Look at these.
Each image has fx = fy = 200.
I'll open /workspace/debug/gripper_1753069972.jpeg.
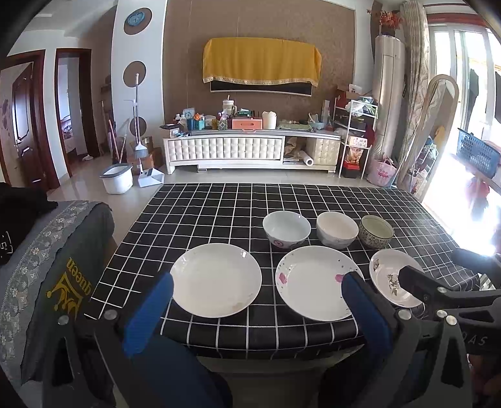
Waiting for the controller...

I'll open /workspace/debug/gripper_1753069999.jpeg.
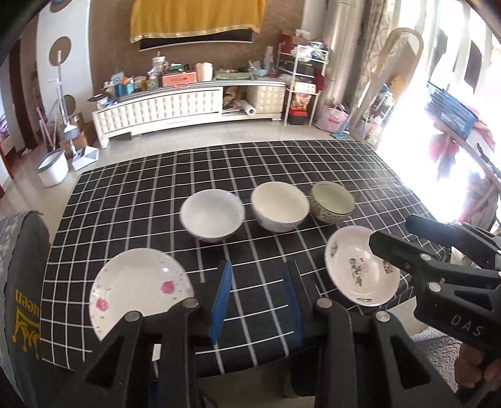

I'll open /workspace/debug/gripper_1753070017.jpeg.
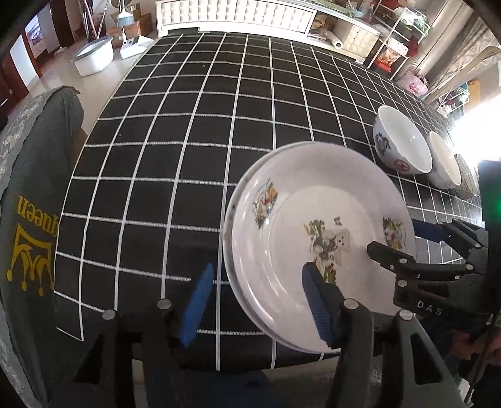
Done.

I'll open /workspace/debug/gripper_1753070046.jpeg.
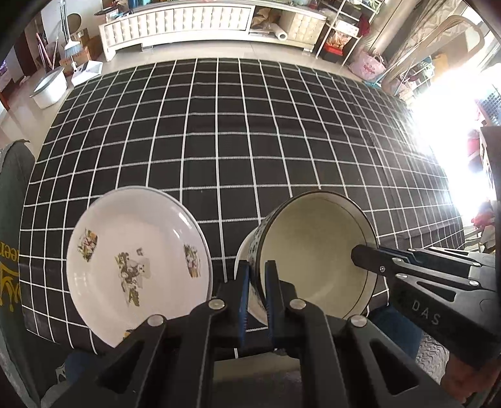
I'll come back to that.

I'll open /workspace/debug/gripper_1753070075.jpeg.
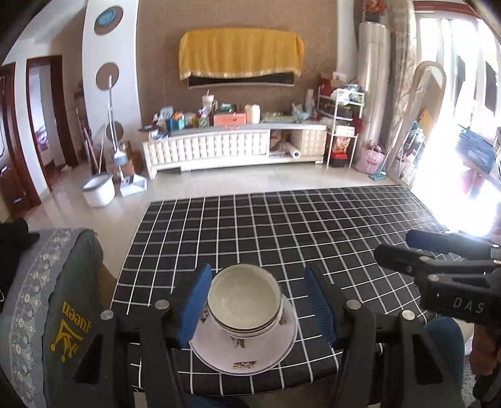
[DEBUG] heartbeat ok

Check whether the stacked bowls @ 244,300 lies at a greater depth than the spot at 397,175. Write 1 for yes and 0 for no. 0
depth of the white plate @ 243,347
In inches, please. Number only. 10.7
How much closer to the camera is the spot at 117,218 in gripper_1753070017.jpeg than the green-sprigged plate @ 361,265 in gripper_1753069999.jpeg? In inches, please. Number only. 7.3
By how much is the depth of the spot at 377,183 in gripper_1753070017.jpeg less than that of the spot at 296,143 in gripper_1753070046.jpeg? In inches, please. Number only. 4.8
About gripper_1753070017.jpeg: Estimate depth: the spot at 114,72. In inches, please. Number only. 13.1
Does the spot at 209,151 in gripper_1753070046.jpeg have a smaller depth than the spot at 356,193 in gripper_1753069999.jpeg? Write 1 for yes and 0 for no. 1
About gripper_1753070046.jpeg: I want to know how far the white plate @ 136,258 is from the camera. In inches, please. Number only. 7.3
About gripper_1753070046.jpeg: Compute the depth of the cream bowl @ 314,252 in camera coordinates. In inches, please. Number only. 6.6
